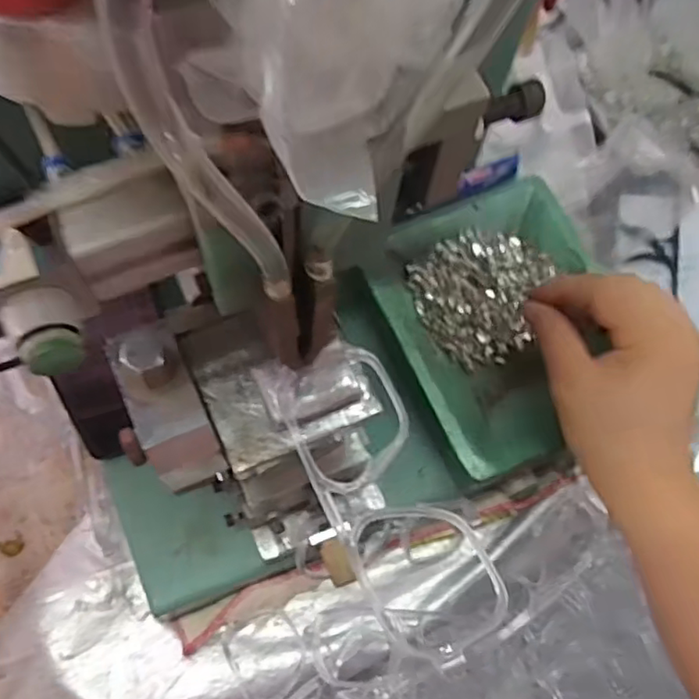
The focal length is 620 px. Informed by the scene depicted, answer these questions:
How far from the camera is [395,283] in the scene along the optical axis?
1.513 feet

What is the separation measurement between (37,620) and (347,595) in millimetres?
216

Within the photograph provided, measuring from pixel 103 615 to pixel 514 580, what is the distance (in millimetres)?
290

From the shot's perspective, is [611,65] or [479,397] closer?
[479,397]

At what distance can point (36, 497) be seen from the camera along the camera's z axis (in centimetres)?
43.6

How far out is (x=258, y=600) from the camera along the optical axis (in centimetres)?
40.0

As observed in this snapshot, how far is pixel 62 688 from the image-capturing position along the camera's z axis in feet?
1.202

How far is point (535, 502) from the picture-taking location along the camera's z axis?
45.3 cm

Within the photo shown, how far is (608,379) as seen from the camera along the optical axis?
0.349 m

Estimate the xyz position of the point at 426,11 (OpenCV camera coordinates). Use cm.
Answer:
(1.4, -6.4, 14.0)

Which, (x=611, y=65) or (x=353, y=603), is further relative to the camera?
(x=611, y=65)

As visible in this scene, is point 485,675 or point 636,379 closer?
point 636,379

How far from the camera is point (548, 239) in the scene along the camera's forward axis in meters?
0.500

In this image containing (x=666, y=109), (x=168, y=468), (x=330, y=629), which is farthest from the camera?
(x=666, y=109)

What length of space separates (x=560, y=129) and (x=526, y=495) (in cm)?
34.4

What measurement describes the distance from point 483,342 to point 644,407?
131 millimetres

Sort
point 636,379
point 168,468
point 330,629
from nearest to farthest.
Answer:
point 168,468, point 636,379, point 330,629

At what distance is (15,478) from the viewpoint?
1.437 ft

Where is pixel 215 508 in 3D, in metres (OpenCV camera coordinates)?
(-0.090, 0.108, 0.395)

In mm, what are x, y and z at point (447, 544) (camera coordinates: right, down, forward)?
(70, 145, 441)

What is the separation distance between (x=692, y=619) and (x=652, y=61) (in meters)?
0.546

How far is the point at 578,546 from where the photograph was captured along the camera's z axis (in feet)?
1.550

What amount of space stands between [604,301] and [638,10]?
1.399 feet
